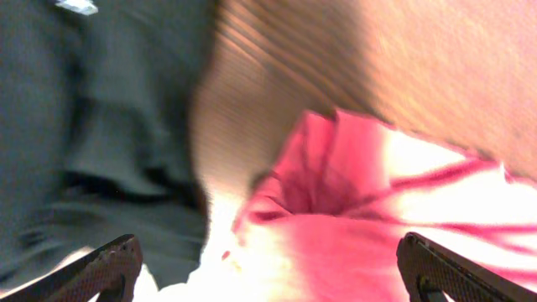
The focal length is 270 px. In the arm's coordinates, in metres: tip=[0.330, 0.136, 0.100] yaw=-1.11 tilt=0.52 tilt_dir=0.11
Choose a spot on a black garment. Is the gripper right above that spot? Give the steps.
Black garment: at (101, 70)
Going straight down, the gripper lands at: (240, 199)
Offset right in the picture: about -0.093 m
Offset up in the picture: about 0.089 m
Picture right, in the arm's axes = (cos(yaw), sin(yaw)) = (cos(-1.11), sin(-1.11)) = (0.445, -0.896)
Picture up, in the arm's axes = (-sin(yaw), cos(yaw)) = (0.896, 0.445)
Move = offset right * picture right + offset up * picture up = -0.093 * (0.445, -0.896) + 0.089 * (0.896, 0.445) = (0.038, 0.123) m
New position = tip + move = (0.330, 0.136) + (0.038, 0.123) = (0.368, 0.259) m
Distance to move = sqrt(0.038^2 + 0.123^2) = 0.129 m
Lined up (within 0.02 m)? 0.129 >= 0.02, so no
